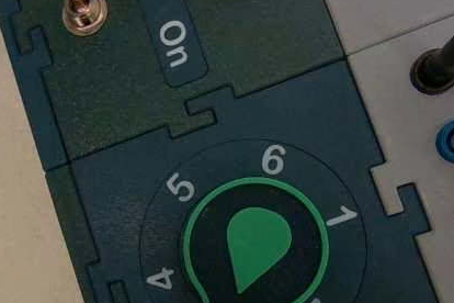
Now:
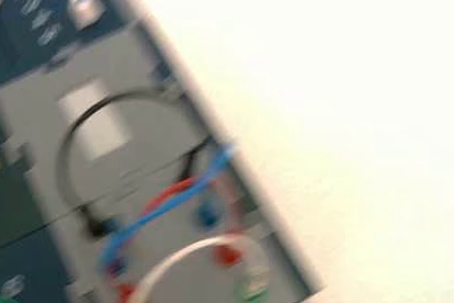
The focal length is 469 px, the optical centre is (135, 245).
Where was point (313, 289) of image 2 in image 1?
out of view
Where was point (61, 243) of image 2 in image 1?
[368, 91]
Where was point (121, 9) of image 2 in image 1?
out of view
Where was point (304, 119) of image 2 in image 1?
out of view
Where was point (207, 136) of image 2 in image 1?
out of view
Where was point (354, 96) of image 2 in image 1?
out of view
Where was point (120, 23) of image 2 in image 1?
out of view
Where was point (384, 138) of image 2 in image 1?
out of view
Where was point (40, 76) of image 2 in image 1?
out of view
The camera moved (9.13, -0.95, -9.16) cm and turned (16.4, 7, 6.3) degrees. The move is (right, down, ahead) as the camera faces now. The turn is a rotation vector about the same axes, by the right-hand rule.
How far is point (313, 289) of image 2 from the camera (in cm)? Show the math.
Same point in image 1: out of view, so can't triangulate
Depth ≈ 23.5 cm
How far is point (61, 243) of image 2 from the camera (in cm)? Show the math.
Same point in image 1: (368, 91)
Lens distortion: small
Without the rotation = (368, 91) rotated by (-16.4, -7, -6.3) degrees = (281, 215)
Shift in x = 281 − 61 = 220 px
Pixels from centre = 281 − 135 = 146 px
Depth = (focal length × move right − pixels from centre × move ahead) / shift = (469 × 9.13 − 146 × (-9.16)) / 220 = (4281.97 − (-1337.36)) / 220 = 5619.33 / 220 = 25.5 cm
